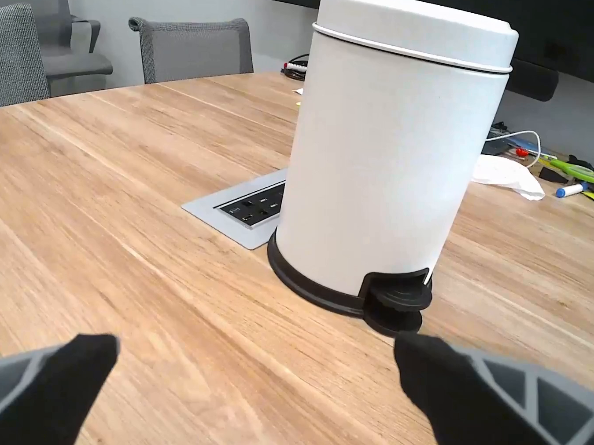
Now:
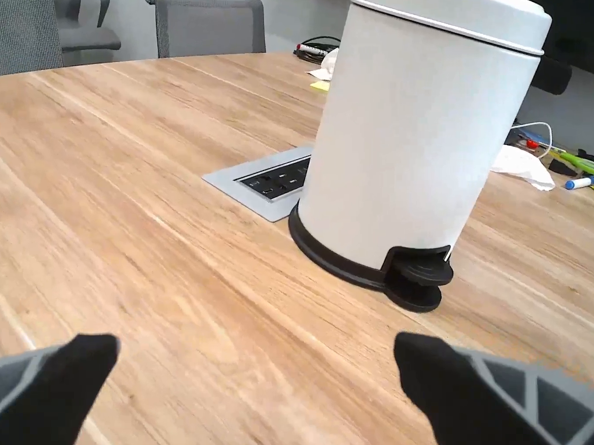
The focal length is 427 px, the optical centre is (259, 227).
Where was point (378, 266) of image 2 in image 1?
[355, 292]
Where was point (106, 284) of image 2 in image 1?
[79, 323]
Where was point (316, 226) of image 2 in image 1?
[293, 254]
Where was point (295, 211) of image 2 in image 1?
[273, 238]
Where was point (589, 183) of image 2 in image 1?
[580, 189]
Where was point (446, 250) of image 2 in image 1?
[425, 273]
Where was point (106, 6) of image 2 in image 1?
[97, 31]
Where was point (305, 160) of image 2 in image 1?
[282, 185]
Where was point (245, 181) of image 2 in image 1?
[225, 208]
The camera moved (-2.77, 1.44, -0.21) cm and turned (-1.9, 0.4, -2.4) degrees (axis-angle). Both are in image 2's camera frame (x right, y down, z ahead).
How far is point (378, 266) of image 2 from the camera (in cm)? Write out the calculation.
In image 1: (355, 292)
Lens distortion: small
Without the rotation = (355, 292) rotated by (1.9, -0.4, 2.4) degrees = (349, 281)
Shift in x = 349 − 378 = -29 px
Pixels from centre = 349 − 259 = 90 px
Depth = (focal length × move right − pixels from centre × move ahead) ÷ shift = (427 × (-2.77) − 90 × (-0.21)) ÷ (-29) = (-1182.79 − (-18.9)) ÷ (-29) = -1163.89 ÷ (-29) = 40.1 cm
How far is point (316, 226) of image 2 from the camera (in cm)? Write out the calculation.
In image 1: (293, 254)
Lens distortion: small
Without the rotation = (293, 254) rotated by (1.9, -0.4, 2.4) degrees = (289, 241)
Shift in x = 289 − 316 = -27 px
Pixels from centre = 289 − 259 = 30 px
Depth = (focal length × move right − pixels from centre × move ahead) ÷ shift = (427 × (-2.77) − 30 × (-0.21)) ÷ (-27) = (-1182.79 − (-6.3)) ÷ (-27) = -1176.49 ÷ (-27) = 43.6 cm
